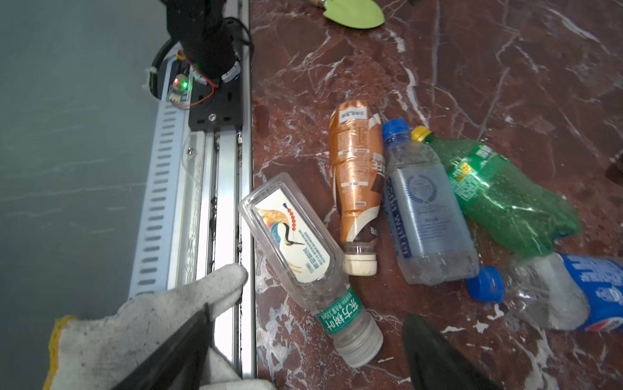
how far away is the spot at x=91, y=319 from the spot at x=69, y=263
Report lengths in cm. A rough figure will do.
7 centimetres
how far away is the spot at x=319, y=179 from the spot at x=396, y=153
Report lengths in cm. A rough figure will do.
9 centimetres
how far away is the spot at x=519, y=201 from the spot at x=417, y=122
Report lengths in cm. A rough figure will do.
15 centimetres
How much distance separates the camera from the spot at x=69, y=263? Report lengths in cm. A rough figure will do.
24 centimetres
